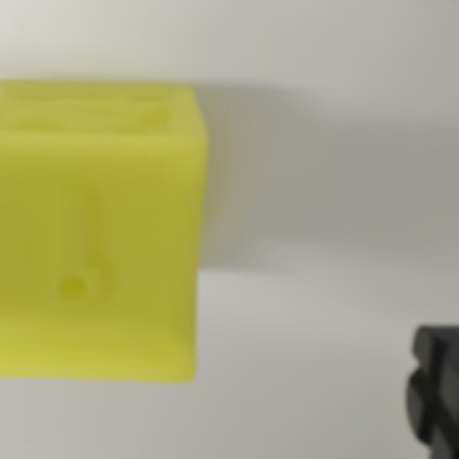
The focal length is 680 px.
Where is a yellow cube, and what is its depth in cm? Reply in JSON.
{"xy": [66, 184], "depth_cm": 13.5}
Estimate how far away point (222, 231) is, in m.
0.191
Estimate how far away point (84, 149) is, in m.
0.133
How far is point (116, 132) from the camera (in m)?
0.136
